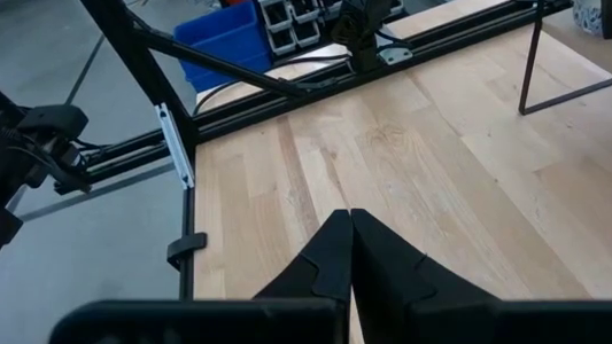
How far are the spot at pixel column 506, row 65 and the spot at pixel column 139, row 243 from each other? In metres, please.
1.677
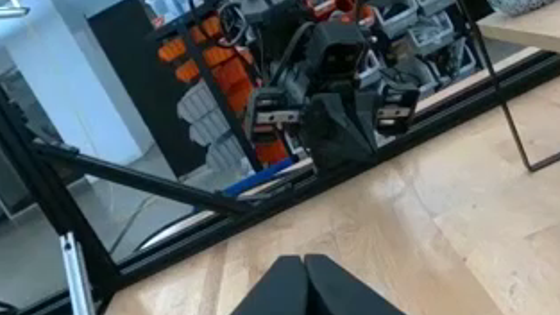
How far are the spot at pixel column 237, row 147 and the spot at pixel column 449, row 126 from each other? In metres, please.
2.217
